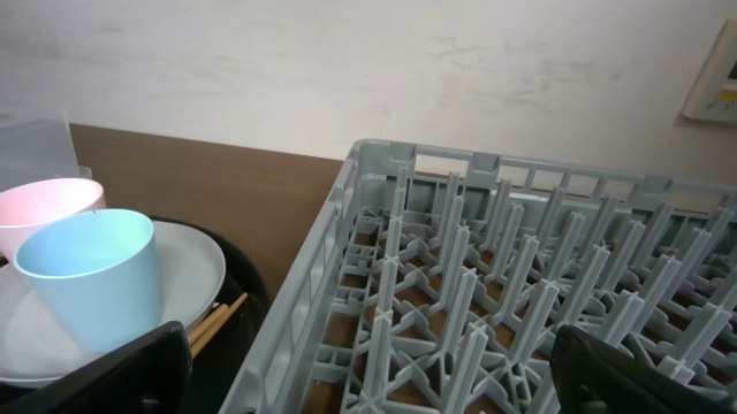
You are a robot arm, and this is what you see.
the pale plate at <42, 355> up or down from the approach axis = down
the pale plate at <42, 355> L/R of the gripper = left
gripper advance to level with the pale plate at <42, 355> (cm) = 12.5
